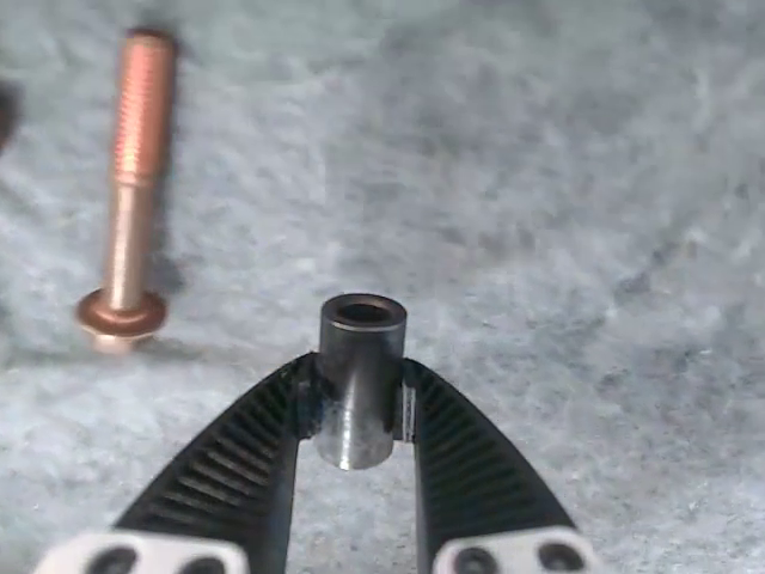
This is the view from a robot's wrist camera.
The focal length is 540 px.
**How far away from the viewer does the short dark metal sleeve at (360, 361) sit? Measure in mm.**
109

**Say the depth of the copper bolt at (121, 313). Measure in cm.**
14.0

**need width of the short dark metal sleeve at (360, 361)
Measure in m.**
0.017

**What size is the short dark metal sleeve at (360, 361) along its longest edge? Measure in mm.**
37

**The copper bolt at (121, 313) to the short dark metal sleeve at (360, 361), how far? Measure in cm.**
7.1

